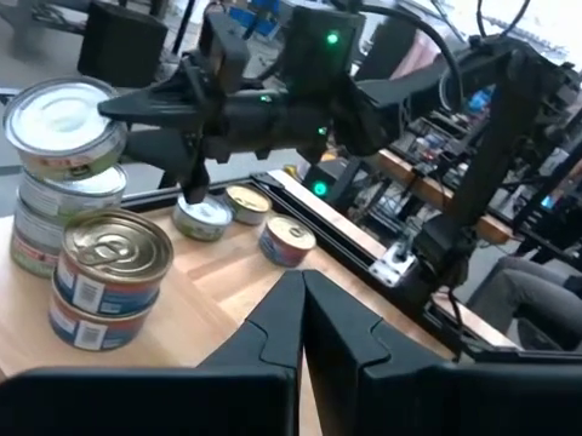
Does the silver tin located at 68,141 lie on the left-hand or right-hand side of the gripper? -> Left, judging by the image.
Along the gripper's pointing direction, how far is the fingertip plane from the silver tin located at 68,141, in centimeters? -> Still 19.4cm.
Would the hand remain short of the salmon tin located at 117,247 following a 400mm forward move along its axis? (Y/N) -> N.
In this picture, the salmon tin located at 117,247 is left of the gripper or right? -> Hmm, left.
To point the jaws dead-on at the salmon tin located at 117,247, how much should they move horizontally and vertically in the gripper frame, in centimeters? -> The gripper should go 12.8cm left and 6.7cm down.
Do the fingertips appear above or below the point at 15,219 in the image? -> The fingertips appear below the point at 15,219 in the image.
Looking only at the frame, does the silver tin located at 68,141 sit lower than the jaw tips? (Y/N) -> N.
